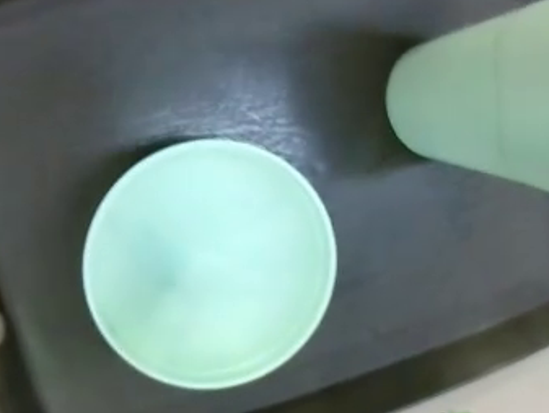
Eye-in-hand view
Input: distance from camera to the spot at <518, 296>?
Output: about 37.2 cm
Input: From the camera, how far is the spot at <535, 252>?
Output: about 37.0 cm
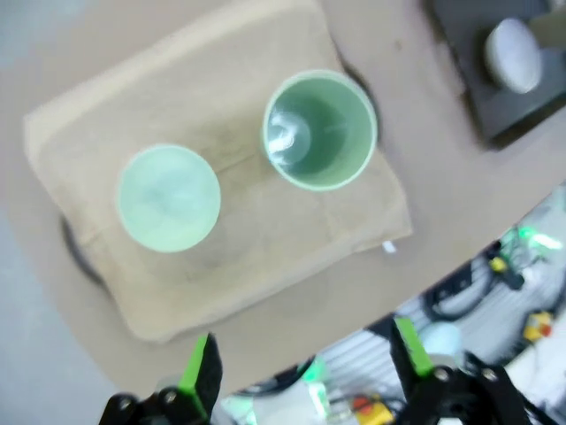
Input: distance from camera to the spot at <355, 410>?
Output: about 62.7 cm
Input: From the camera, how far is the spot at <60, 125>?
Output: about 32.3 cm
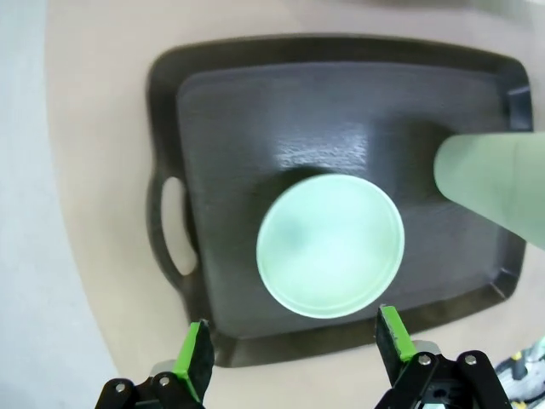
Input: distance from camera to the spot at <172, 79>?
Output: about 22.8 cm
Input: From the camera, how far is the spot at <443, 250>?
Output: about 29.4 cm
